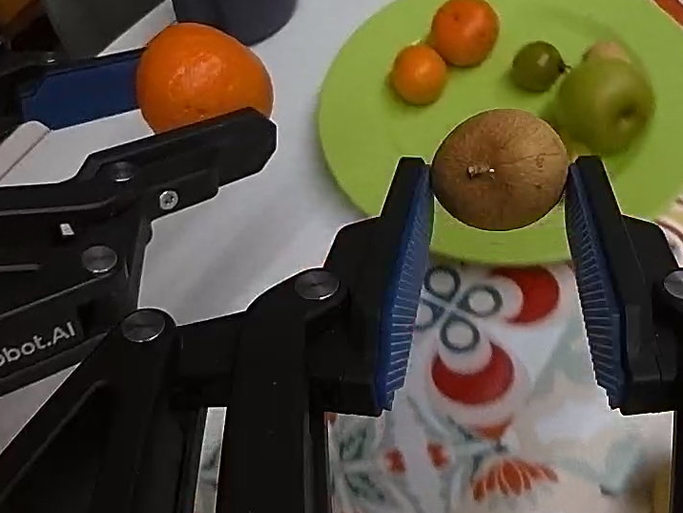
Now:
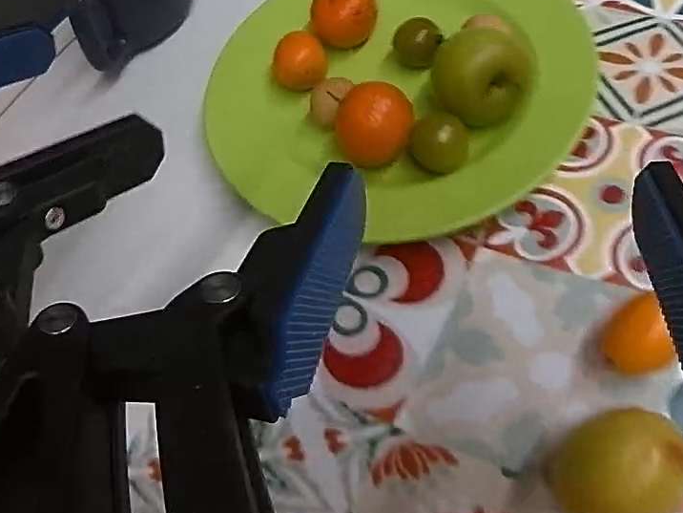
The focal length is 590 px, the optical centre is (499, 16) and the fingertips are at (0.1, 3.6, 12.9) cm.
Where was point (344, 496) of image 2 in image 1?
[443, 510]
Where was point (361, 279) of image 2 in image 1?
[475, 298]
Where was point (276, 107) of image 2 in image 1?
[392, 117]
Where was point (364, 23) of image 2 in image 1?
[487, 43]
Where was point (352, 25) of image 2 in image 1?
[475, 44]
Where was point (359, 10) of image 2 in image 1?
[482, 31]
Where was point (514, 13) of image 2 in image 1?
[632, 43]
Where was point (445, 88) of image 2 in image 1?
[575, 116]
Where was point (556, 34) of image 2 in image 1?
[674, 68]
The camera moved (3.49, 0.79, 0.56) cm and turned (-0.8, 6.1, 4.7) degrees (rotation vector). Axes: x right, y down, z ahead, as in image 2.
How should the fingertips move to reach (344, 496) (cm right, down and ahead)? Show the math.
Match in image 1: (443, 510)
Lens distortion: too large to triangulate
Depth: about 16.2 cm
Right of the camera: about -5.8 cm
Down from the camera: about 18.1 cm
Offset = (right, down, depth) - fingertips = (-5.8, 18.1, 16.2) - (0.1, 3.6, 12.9) = (-5.9, 14.5, 3.3) cm
Between the fingers? no
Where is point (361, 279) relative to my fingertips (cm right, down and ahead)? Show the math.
Match in image 1: (475, 298)
Lens distortion: too large to triangulate
Depth: about 23.9 cm
Right of the camera: about -6.1 cm
Down from the camera: about 11.7 cm
Offset = (right, down, depth) - fingertips = (-6.1, 11.7, 23.9) - (0.1, 3.6, 12.9) = (-6.2, 8.1, 11.0) cm
Between the fingers? no
